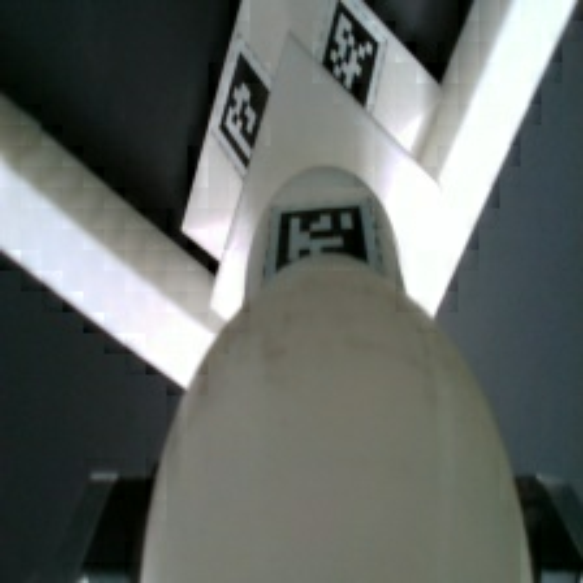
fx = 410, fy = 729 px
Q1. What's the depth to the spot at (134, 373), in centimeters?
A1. Approximately 21.6 centimeters

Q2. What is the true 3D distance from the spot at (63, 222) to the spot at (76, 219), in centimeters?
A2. Approximately 0.5 centimeters

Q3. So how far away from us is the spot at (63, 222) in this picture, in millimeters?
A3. Approximately 164 millimeters

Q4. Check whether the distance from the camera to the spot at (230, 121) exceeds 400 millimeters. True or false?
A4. False

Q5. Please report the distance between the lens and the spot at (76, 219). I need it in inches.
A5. Approximately 6.5 inches

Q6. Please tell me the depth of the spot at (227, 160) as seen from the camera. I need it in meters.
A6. Approximately 0.179 meters

